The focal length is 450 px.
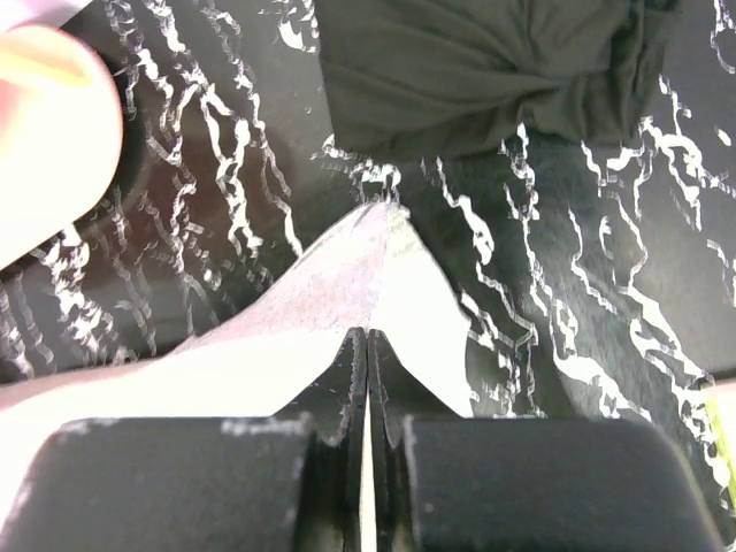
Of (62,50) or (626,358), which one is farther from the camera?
(62,50)

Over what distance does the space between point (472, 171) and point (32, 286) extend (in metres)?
0.464

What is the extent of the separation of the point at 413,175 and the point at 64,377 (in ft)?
1.353

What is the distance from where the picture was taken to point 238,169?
392mm

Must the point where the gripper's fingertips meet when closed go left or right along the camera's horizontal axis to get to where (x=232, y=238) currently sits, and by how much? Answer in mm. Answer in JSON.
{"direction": "left", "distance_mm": 122}

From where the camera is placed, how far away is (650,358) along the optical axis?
1.039ft

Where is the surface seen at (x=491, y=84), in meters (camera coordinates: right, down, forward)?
(0.076, -0.125, 0.285)

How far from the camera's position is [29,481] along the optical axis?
3.2cm

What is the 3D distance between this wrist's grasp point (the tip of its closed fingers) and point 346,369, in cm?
4.2

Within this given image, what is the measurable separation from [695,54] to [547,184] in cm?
12.0

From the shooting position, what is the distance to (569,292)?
0.327m

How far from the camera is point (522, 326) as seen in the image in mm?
339

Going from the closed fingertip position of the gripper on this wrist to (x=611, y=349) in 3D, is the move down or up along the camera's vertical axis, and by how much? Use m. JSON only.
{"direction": "down", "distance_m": 0.030}

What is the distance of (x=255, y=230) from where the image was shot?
39.3 cm

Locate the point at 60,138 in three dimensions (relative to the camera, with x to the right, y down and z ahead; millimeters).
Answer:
(-286, -131, 408)

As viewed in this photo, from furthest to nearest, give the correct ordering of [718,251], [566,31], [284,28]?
[284,28] → [718,251] → [566,31]

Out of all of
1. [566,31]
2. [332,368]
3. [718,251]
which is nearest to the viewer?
[332,368]

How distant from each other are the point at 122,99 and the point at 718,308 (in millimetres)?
520

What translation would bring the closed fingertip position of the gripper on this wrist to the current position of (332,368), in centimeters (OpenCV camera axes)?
(-0.8, 0.2, -4.1)

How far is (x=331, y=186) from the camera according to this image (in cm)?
37.0

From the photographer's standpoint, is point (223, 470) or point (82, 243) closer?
point (223, 470)

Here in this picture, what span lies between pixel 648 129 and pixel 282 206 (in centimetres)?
28.0

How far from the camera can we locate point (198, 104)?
15.64 inches

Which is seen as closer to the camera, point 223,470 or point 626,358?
point 223,470

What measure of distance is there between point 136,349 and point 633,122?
18.35 inches

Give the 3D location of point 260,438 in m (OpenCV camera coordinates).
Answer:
(-0.008, 0.012, 0.033)

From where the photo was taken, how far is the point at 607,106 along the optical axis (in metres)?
0.296
